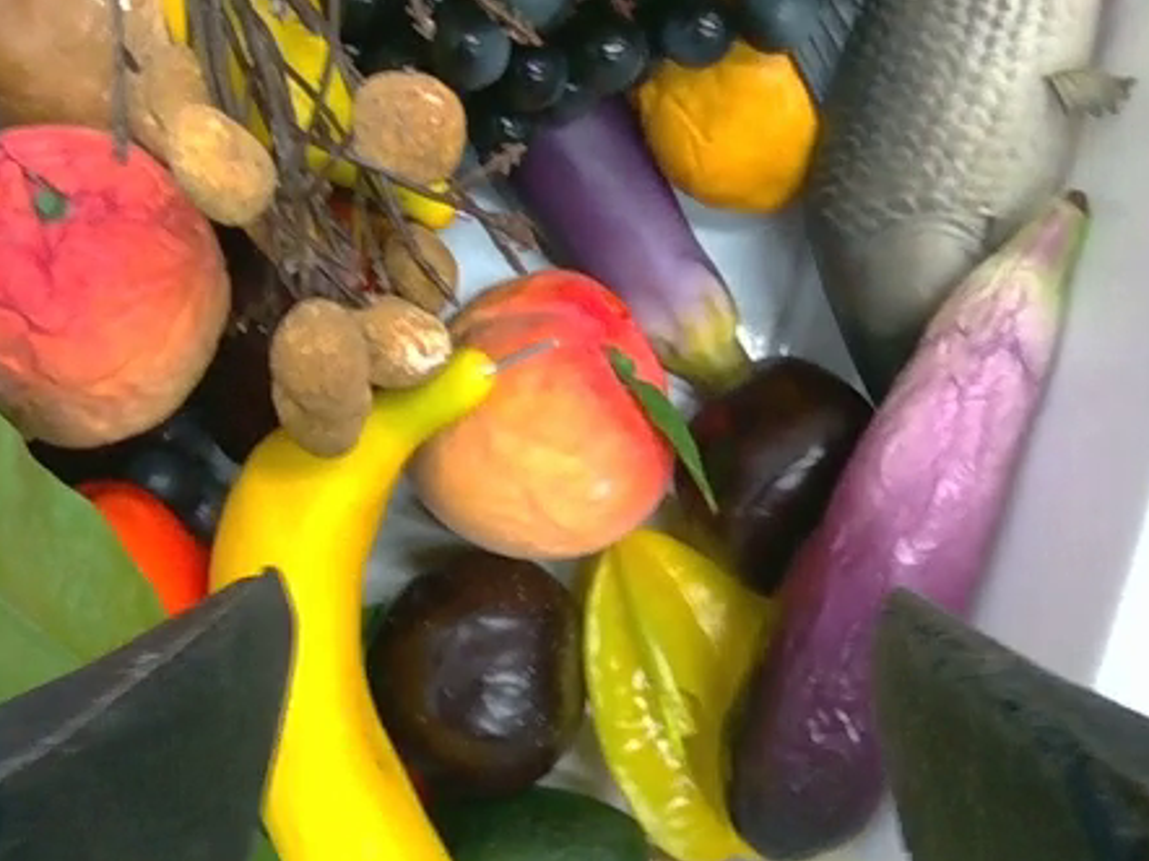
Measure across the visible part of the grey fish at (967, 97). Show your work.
Actual size ≈ 5.7 cm
Edges: (845, 48), (1074, 141)
Size in pixels = √((1074 − 845)² + (141 − 48)²) = 247 px
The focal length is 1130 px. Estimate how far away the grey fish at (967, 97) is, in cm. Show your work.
Distance = focal length × actual size ÷ size in pixels = 1130 × 5.7 ÷ 247 = 26.1 cm
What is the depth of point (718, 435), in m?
0.266
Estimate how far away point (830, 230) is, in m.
0.273
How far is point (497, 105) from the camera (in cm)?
26.7
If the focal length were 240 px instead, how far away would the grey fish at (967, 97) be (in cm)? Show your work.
Distance = focal length × actual size ÷ size in pixels = 240 × 5.7 ÷ 247 = 5.5 cm
